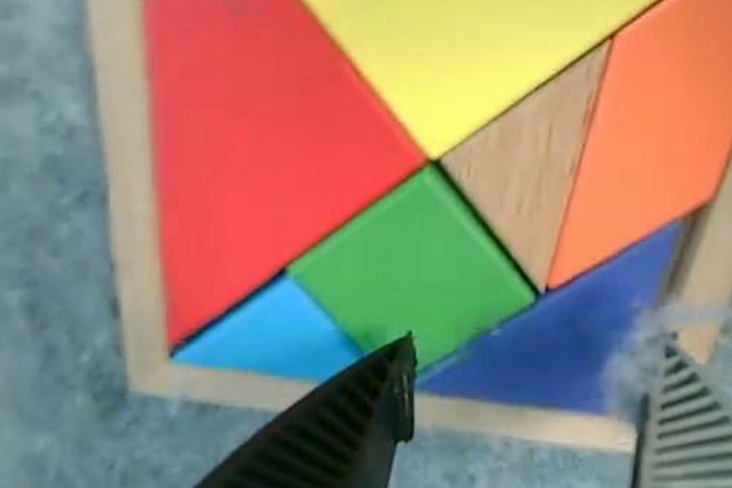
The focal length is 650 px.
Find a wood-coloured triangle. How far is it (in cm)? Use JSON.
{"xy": [527, 195], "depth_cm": 11.9}
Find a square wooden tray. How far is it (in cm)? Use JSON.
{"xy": [109, 202], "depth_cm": 12.1}
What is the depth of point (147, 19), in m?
0.106
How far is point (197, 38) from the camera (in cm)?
10.7
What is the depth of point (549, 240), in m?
0.123
